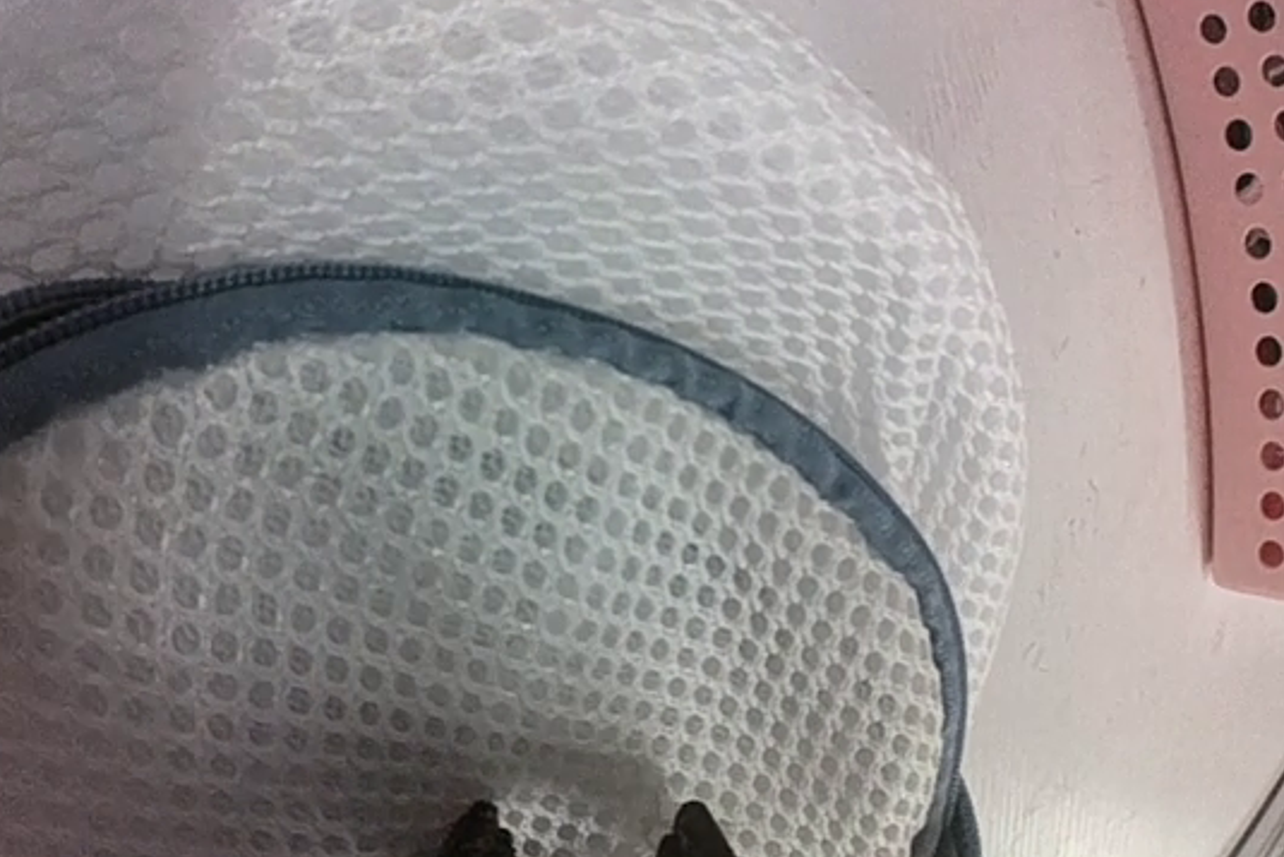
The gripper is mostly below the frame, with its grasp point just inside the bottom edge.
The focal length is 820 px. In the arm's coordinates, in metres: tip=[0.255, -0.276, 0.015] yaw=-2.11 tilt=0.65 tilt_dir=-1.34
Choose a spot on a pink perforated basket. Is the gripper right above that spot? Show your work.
Pink perforated basket: at (1270, 61)
Spot straight below the gripper: (575, 829)
Gap right in the picture ≈ 0.180 m
Gap up in the picture ≈ 0.144 m
Picture right, in the arm's axes = (cos(yaw), sin(yaw)) = (cos(-2.11), sin(-2.11)) = (-0.513, -0.858)
Picture up, in the arm's axes = (-sin(yaw), cos(yaw)) = (0.858, -0.513)
Move = gap right · picture right + gap up · picture up = 0.180 · (-0.513, -0.858) + 0.144 · (0.858, -0.513) = (0.031, -0.228) m
New position = tip + move = (0.255, -0.276) + (0.031, -0.228) = (0.286, -0.504) m
Length of the move = √(0.031² + (-0.228)²) = 0.230 m
Lined up (within 0.02 m)? 0.230 ≥ 0.02, so no
